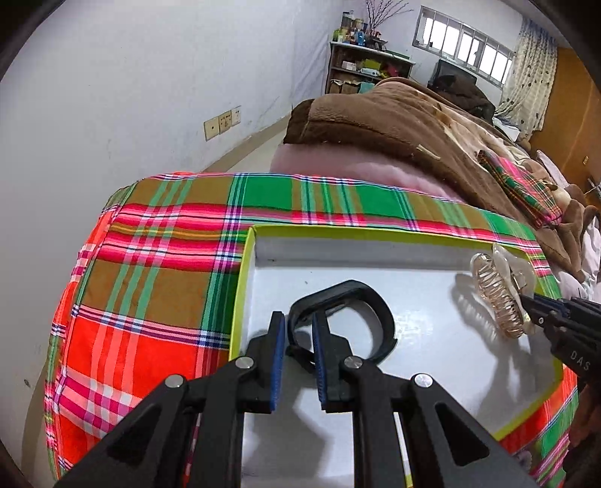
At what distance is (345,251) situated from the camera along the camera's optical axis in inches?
6.19

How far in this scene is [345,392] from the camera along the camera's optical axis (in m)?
0.066

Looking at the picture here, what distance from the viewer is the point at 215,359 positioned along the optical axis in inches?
4.72

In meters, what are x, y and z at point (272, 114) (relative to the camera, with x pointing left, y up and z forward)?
(0.150, 0.866, 1.194)

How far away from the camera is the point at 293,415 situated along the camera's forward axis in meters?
0.104

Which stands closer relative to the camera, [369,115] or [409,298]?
[409,298]

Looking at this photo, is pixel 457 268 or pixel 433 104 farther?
pixel 433 104

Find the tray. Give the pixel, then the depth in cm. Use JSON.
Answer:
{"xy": [425, 322], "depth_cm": 14.2}

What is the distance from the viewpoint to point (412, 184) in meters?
0.279

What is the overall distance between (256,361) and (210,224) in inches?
5.23

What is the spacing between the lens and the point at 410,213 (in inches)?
8.23

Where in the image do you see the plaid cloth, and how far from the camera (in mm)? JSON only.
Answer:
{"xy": [150, 270], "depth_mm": 148}

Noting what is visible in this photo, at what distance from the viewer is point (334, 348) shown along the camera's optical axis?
0.285 ft

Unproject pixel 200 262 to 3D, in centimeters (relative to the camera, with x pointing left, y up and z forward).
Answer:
(7.0, -0.4, 15.7)

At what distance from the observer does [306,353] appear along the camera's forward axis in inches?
4.64

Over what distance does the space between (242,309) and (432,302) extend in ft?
0.446

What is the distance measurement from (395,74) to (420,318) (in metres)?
2.185

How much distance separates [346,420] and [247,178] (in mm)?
216

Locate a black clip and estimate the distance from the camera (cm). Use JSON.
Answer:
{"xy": [347, 318], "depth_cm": 14.2}

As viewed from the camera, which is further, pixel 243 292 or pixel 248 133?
pixel 248 133
